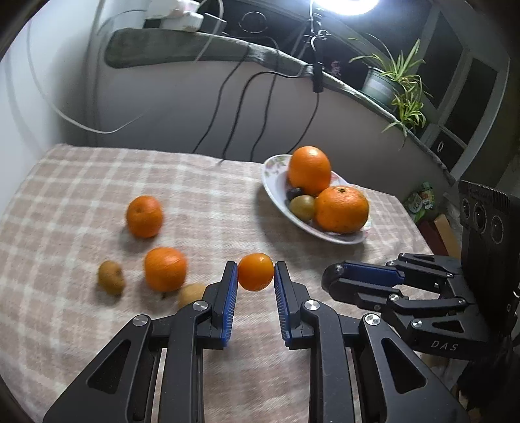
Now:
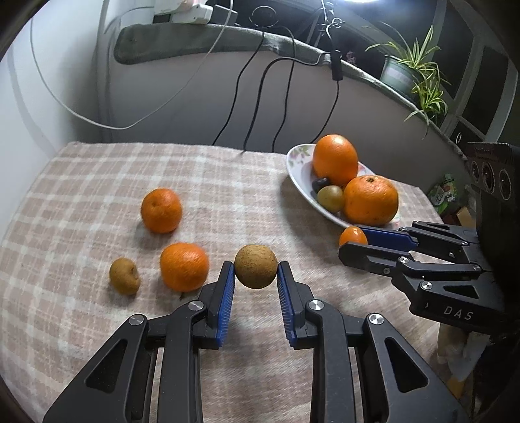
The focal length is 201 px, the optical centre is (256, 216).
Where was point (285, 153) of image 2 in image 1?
[262, 163]
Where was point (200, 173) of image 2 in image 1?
[181, 181]
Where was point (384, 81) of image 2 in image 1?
[366, 93]
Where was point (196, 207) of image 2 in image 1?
[177, 214]
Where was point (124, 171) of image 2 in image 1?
[109, 177]
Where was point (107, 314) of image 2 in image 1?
[95, 312]
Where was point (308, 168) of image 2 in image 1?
[283, 178]
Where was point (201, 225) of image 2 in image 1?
[181, 231]
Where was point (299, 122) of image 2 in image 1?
[278, 131]
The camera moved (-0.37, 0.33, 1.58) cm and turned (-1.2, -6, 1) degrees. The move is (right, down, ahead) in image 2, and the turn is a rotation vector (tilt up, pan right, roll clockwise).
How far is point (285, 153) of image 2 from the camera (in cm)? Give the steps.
Match in image 1: (262, 163)
Lens distortion: small
With the camera's turn undone = (262, 163) rotated by (1.2, 6, -1) degrees = (282, 158)
Parallax in y = 158 - 153 = 5 px, too small to triangulate
Depth ~ 45.7 cm
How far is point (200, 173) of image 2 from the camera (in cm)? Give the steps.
Match in image 1: (181, 181)
Lens distortion: small
With the camera's turn undone = (181, 181) rotated by (1.2, 6, -1) degrees = (203, 179)
Parallax in y = 179 - 173 = 6 px, too small to triangulate
Depth ~ 22.9 cm
